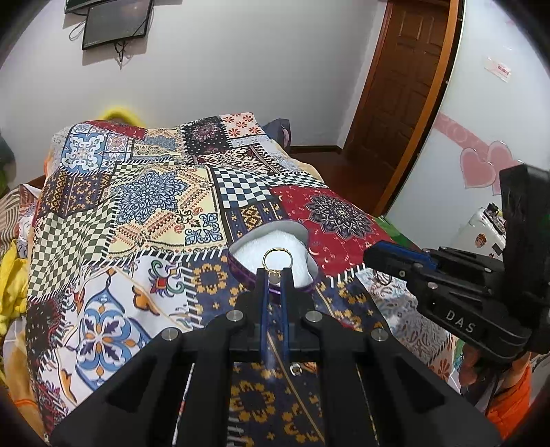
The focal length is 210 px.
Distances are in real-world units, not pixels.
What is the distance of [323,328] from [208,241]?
0.22 meters

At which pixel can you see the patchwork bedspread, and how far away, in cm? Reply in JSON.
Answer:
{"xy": [138, 213], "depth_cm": 25.9}

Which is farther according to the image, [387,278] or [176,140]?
[176,140]

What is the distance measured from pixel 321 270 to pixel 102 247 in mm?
282

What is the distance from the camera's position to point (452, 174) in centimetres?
76.2

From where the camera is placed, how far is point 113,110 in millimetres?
833

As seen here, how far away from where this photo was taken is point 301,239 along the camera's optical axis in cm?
24.9

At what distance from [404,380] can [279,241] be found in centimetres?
21.0

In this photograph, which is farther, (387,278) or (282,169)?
(282,169)

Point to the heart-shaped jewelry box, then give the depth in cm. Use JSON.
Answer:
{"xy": [237, 266], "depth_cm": 21.4}

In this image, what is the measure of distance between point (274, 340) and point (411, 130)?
180.4 cm

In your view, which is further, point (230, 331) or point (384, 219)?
point (384, 219)

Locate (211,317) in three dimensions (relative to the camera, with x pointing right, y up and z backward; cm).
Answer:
(-6.4, -9.5, -18.9)

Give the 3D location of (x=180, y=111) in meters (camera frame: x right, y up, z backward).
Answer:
(-0.608, 0.704, -1.119)

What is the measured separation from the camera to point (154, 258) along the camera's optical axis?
0.682 feet

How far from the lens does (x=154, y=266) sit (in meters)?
0.20

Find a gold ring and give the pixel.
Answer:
(277,259)

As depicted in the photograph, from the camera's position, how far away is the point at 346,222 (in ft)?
1.04

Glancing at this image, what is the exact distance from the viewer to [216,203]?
30.7 cm

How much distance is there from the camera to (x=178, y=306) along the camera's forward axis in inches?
7.41
